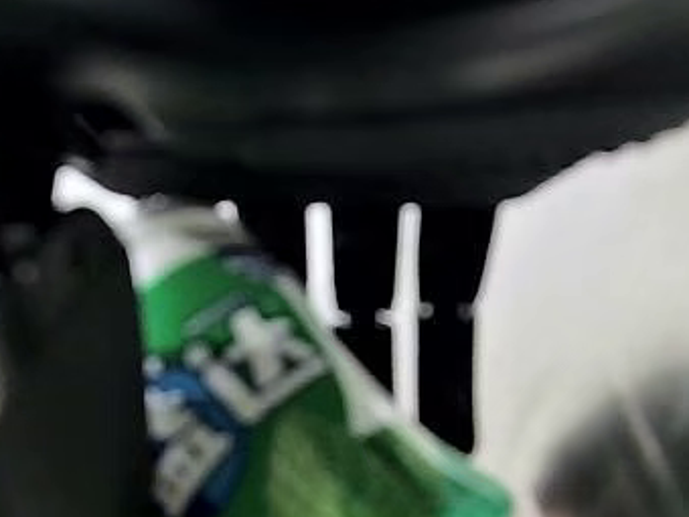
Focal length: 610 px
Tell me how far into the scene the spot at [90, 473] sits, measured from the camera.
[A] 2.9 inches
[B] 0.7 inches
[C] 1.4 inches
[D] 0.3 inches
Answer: A
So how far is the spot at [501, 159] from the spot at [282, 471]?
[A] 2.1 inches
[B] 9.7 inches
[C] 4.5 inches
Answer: A
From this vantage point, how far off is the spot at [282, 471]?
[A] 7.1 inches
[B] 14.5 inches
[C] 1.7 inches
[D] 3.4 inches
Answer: D
